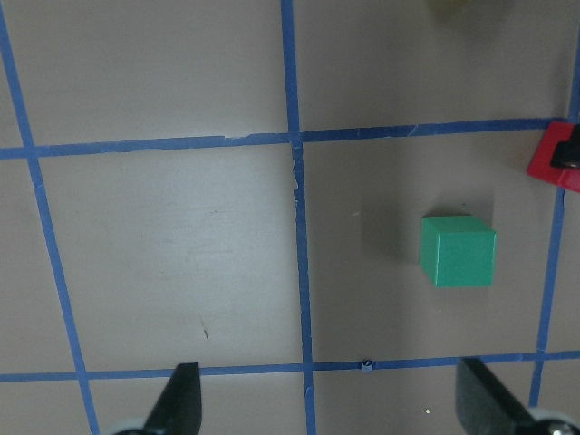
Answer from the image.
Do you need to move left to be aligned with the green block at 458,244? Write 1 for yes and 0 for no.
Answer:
0
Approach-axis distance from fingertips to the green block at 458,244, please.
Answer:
About 191mm.
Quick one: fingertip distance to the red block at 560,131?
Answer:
I'd put it at 309mm.
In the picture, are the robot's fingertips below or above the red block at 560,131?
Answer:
The robot's fingertips appear below the red block at 560,131 in the picture.
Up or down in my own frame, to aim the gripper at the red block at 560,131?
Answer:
Go up.
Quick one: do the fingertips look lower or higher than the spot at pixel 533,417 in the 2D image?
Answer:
The fingertips are higher in the 2D image.
